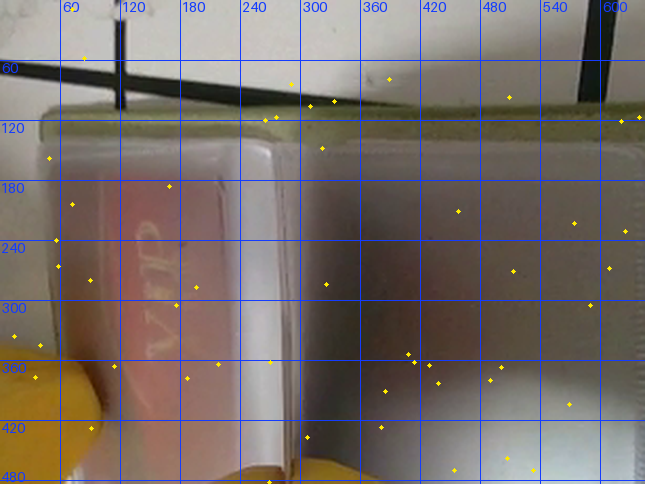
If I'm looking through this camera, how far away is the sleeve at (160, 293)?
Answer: 16.4 cm
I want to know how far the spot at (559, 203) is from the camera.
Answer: 11.1 cm
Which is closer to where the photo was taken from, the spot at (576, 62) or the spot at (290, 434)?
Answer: the spot at (576, 62)
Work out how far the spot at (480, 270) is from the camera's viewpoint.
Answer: 11.9 cm
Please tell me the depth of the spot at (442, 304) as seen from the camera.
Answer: 12.4 cm
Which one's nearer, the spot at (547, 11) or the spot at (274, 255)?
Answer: the spot at (547, 11)
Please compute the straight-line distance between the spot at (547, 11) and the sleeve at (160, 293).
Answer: 9.0 cm
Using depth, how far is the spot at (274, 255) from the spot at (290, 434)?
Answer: 3.2 cm
